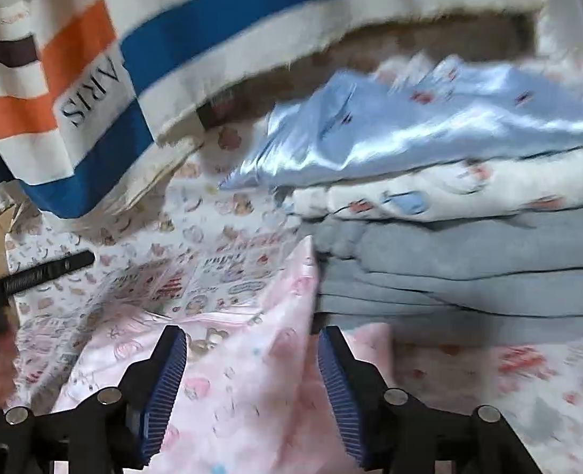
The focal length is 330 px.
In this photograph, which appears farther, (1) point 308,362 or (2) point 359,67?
(2) point 359,67

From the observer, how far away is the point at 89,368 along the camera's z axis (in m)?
0.25

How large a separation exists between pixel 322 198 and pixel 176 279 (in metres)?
0.26

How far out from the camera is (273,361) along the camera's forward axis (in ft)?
0.76

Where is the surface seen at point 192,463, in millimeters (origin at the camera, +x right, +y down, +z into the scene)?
(-64, 157, 181)

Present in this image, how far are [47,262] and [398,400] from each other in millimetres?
280

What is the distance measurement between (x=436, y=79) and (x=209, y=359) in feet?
0.99

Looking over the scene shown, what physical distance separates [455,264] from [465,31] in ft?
1.31

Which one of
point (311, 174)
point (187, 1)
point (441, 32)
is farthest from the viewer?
point (441, 32)

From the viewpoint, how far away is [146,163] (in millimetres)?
403

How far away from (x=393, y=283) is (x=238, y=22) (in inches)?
10.80

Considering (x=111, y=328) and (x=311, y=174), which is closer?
(x=311, y=174)

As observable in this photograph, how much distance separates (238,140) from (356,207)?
221 mm

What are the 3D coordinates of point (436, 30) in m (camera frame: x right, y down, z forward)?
(0.226, -0.305, 0.385)

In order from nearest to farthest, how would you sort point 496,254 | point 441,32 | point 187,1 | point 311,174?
point 496,254 → point 311,174 → point 187,1 → point 441,32

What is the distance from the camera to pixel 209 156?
1.326 ft

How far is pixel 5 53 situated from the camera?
0.29m

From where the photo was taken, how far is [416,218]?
0.710ft

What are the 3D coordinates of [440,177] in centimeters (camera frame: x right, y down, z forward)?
(9.5, -3.8, 19.1)

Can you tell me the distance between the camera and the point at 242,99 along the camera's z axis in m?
0.42

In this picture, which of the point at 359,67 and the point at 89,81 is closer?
the point at 89,81

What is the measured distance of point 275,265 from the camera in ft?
1.21

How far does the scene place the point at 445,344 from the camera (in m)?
0.21
